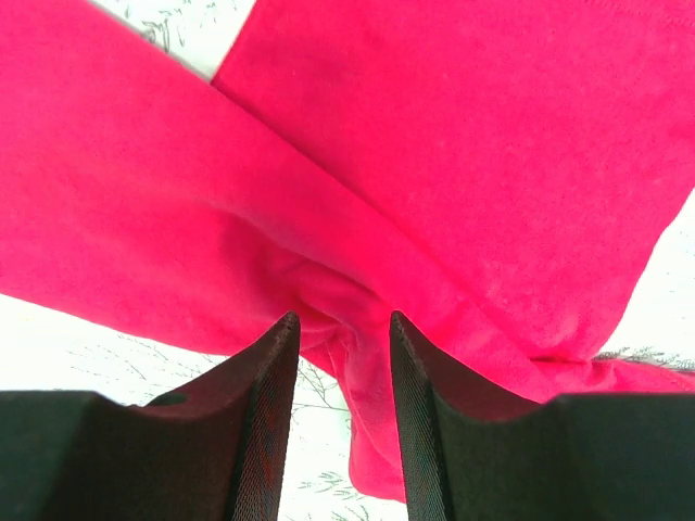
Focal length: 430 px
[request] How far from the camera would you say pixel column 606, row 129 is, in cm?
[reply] about 17 centimeters
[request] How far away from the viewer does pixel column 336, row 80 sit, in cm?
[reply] about 16 centimeters
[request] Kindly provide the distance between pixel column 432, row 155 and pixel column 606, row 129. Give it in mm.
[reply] about 71 millimeters
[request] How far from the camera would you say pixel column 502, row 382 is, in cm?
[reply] about 20 centimeters
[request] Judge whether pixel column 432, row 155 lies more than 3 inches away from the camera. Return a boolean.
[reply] true
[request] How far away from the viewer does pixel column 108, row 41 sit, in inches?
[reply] about 6 inches
